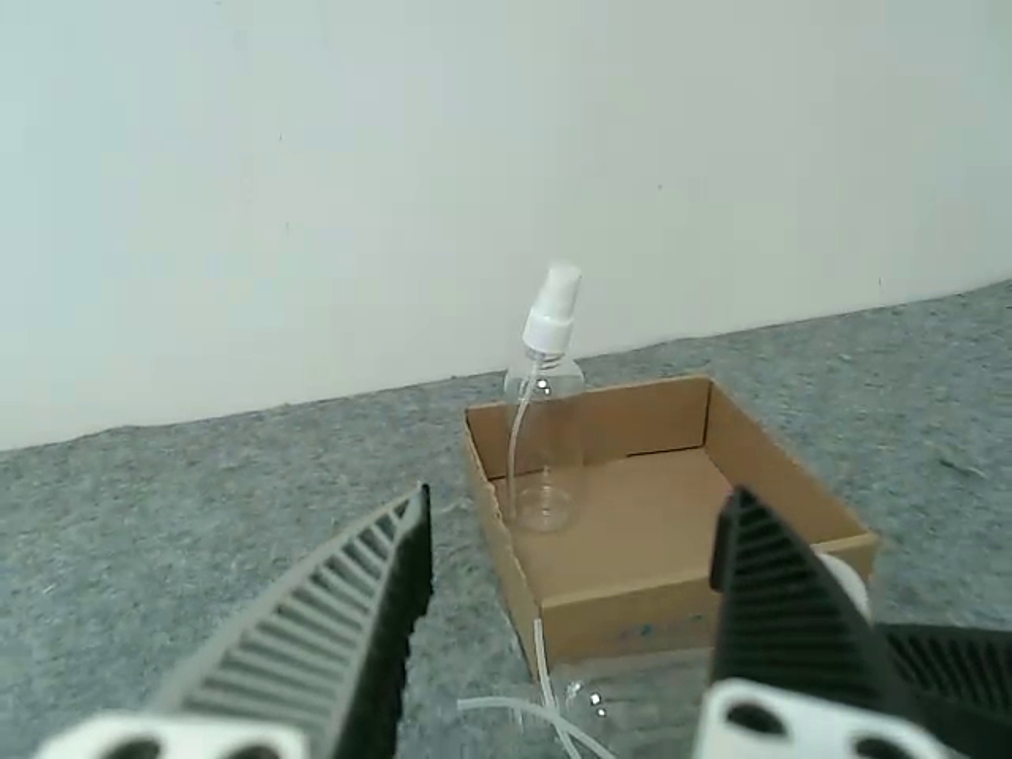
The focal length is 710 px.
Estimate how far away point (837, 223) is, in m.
0.61
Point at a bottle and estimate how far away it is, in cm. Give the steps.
Location: (543, 386)
Endpoints: (506, 397), (579, 397)
Apparent span = 579 - 506 = 73 px
Physical span ≈ 3.9 cm
Depth = focal length * physical span / apparent span = 710 * 3.9 / 73 = 37.9 cm
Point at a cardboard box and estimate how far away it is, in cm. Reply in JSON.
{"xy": [617, 596], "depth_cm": 28.7}
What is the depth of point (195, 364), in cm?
48.7
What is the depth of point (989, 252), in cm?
68.8
